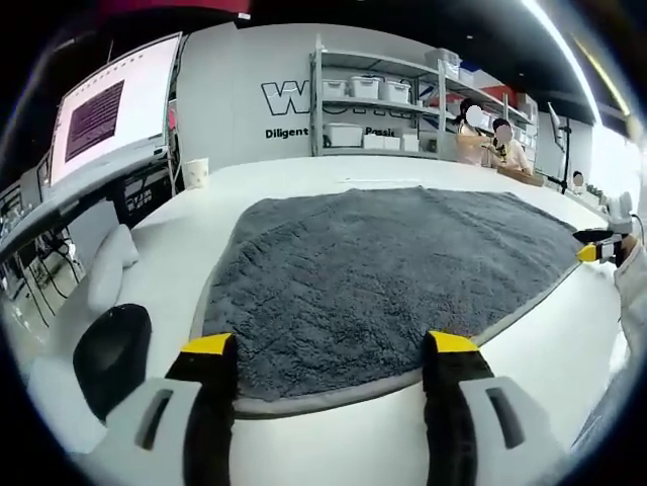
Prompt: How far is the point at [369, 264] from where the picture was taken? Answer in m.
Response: About 0.172 meters

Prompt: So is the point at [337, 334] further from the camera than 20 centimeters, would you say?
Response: No

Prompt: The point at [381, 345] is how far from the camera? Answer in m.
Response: About 0.105 meters

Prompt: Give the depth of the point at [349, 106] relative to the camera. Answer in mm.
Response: About 2370 millimeters

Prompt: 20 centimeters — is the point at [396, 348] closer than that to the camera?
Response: Yes

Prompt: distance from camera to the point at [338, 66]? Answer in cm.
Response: About 201.4 centimeters

